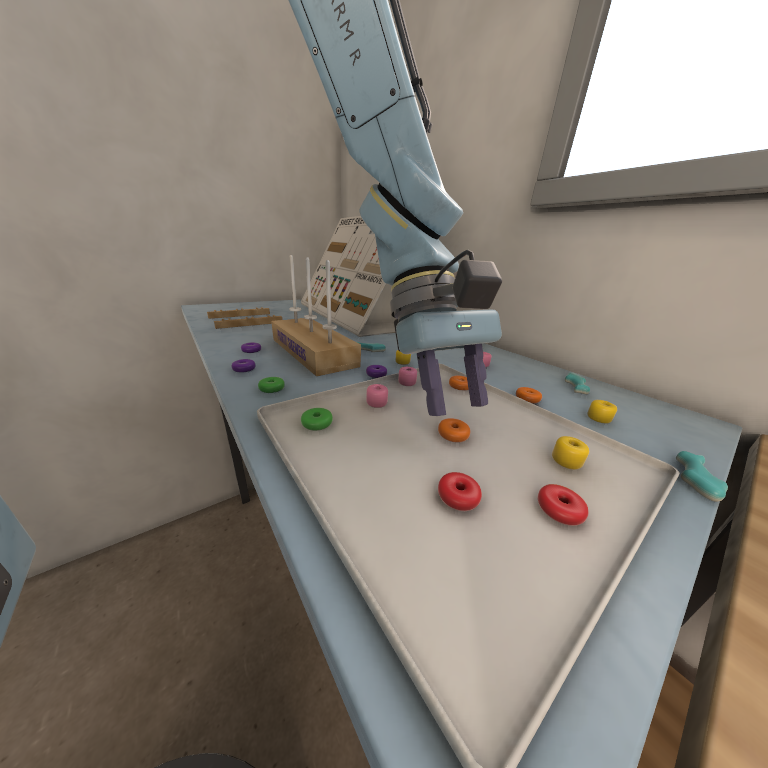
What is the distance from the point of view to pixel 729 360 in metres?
0.366

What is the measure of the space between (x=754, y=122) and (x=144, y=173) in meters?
1.100

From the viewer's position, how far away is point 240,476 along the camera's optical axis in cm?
110.2

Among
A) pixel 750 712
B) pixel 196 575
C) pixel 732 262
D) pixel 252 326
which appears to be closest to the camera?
pixel 750 712

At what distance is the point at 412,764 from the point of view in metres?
0.110

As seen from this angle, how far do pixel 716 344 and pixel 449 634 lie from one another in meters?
0.500

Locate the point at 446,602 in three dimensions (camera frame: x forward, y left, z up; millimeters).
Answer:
(158, -35, -123)

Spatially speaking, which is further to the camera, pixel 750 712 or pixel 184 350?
pixel 184 350

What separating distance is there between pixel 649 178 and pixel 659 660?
51.0 cm

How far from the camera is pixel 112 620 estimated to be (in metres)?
0.788

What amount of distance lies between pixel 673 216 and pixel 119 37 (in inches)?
43.79

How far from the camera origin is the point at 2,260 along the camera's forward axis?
622 millimetres

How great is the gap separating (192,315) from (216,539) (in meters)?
0.804

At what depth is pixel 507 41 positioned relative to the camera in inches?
19.23

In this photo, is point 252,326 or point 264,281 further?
point 264,281

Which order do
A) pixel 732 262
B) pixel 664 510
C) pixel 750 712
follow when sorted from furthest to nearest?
pixel 732 262 → pixel 664 510 → pixel 750 712

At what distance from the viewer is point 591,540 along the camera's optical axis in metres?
0.199

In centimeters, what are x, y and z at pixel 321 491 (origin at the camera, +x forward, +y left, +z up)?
(22.5, 5.0, -8.6)

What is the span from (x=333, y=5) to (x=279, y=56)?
889 millimetres

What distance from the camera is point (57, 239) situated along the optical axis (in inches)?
25.83

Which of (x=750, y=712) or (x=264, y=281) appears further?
(x=264, y=281)

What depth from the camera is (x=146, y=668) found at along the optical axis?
70.5 centimetres

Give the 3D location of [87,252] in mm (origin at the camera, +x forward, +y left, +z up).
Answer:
(691, 730, 324)
